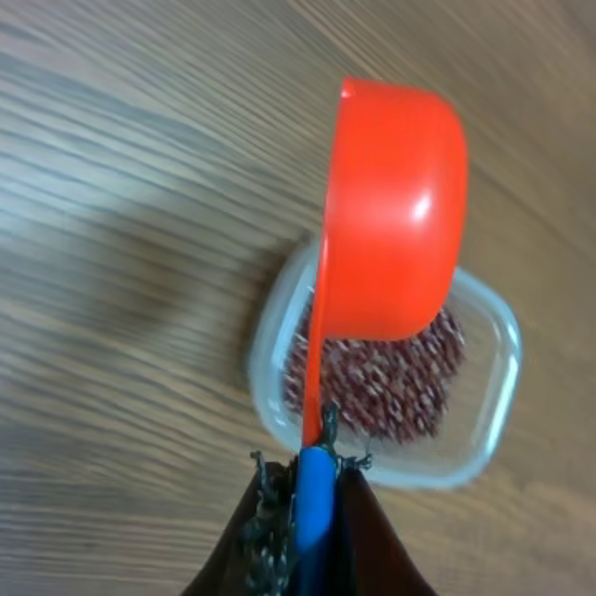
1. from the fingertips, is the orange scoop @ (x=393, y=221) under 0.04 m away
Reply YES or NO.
NO
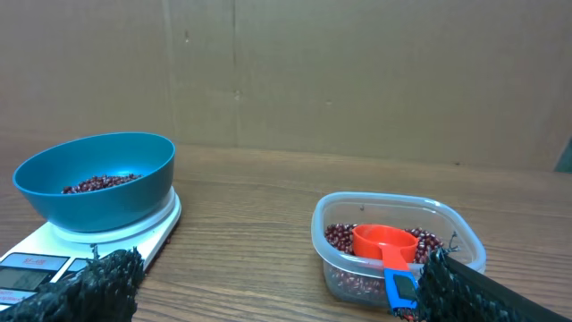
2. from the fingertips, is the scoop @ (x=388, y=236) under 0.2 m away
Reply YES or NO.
NO
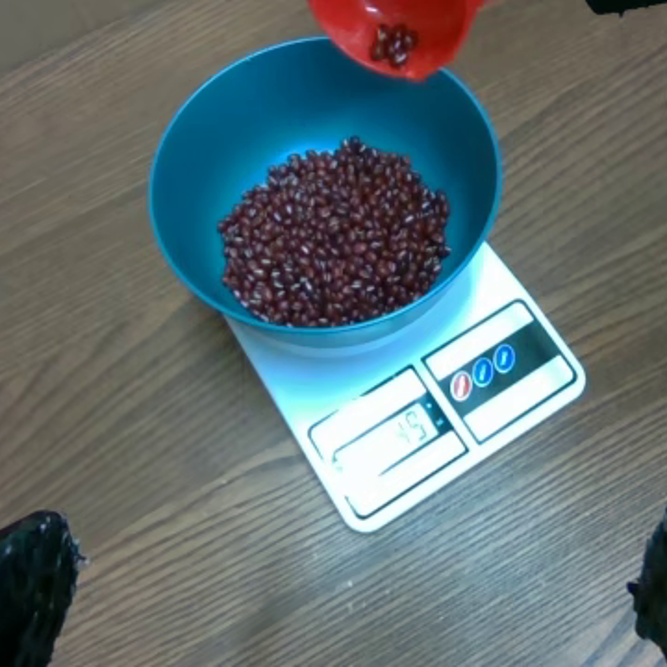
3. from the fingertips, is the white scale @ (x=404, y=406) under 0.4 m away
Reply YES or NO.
YES
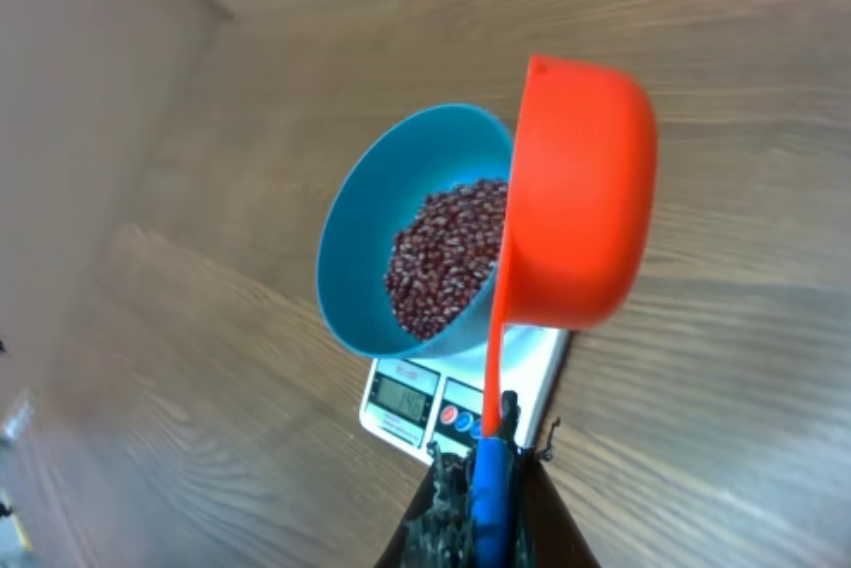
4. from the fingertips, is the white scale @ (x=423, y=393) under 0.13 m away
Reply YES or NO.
NO
